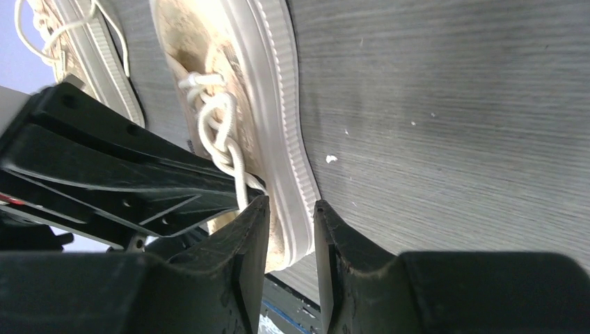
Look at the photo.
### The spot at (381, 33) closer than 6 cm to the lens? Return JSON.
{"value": false}

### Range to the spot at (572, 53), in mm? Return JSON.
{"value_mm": 108}

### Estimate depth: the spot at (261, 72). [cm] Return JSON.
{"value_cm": 17.3}

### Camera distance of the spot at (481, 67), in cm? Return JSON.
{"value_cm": 12.9}

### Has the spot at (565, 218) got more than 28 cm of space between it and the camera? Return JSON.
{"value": false}

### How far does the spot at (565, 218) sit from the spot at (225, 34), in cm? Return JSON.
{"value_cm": 18.7}

